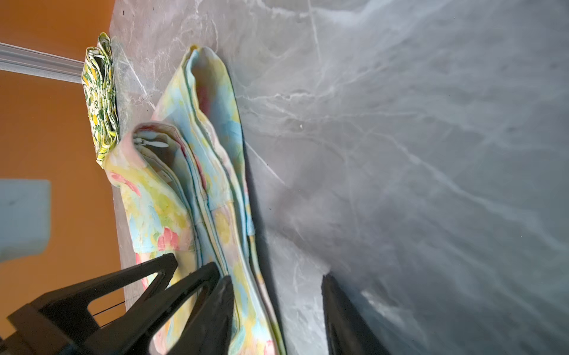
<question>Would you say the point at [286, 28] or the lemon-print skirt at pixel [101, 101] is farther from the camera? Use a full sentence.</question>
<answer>Comparing the point at [286, 28] with the lemon-print skirt at pixel [101, 101], the object at greater depth is the lemon-print skirt at pixel [101, 101].</answer>
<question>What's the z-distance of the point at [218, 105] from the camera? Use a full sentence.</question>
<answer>From where the picture was taken, the point at [218, 105] is about 5.7 inches away.</answer>
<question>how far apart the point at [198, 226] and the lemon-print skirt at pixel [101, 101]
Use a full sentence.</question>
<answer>The direct distance between the point at [198, 226] and the lemon-print skirt at pixel [101, 101] works out to 16.7 inches.</answer>
